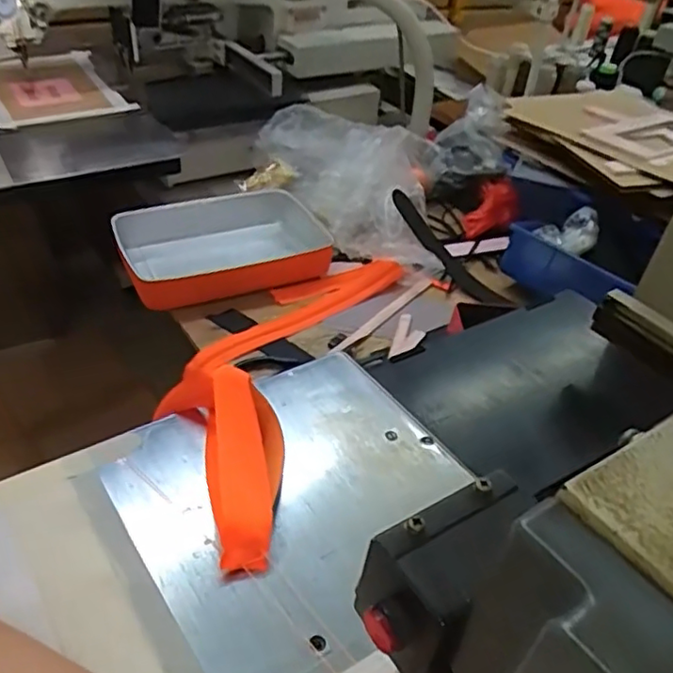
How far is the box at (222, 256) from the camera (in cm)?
81.1
